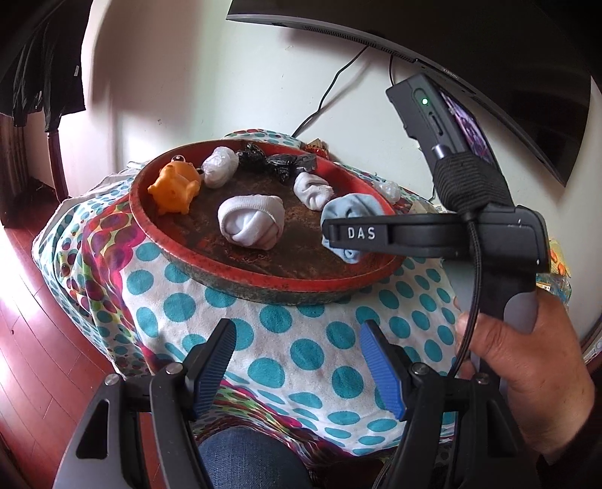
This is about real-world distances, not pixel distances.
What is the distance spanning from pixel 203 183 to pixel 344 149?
0.375 meters

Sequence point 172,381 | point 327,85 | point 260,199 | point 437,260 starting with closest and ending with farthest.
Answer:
point 172,381 → point 260,199 → point 437,260 → point 327,85

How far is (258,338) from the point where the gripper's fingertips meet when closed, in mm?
39

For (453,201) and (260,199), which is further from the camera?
(260,199)

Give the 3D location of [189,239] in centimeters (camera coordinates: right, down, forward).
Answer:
(-10.2, -1.9, 20.1)

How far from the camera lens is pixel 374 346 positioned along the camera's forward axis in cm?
9.4

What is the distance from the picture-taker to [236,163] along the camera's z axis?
0.295 m

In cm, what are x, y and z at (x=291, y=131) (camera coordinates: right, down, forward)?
(-1.5, -32.0, 51.5)

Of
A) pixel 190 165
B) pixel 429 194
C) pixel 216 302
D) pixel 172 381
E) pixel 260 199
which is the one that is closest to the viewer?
pixel 172 381

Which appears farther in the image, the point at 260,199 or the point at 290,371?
the point at 260,199

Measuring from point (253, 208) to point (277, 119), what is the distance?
0.441 metres

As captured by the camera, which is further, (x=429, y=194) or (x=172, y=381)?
(x=429, y=194)

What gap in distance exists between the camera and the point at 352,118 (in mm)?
462

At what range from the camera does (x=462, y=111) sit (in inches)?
2.69

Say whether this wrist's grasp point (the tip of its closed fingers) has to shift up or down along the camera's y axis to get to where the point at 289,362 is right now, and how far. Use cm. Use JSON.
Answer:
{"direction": "down", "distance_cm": 3.4}

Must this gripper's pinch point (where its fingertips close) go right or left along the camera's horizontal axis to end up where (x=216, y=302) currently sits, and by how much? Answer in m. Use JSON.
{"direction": "left", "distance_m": 0.060}

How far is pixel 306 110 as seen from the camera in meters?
0.473

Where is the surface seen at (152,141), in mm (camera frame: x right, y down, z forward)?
(-487, -397, 591)

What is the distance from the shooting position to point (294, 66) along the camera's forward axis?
40.5 centimetres

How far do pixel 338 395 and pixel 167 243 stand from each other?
0.508ft

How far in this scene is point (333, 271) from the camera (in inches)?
8.81

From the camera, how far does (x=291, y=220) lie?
0.270 meters

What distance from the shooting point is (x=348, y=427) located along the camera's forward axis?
5.76 inches

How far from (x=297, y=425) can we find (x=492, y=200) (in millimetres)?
257

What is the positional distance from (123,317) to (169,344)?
0.438 feet

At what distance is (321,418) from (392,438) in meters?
0.074

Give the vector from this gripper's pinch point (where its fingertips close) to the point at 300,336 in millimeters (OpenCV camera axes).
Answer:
(3, 21, 31)
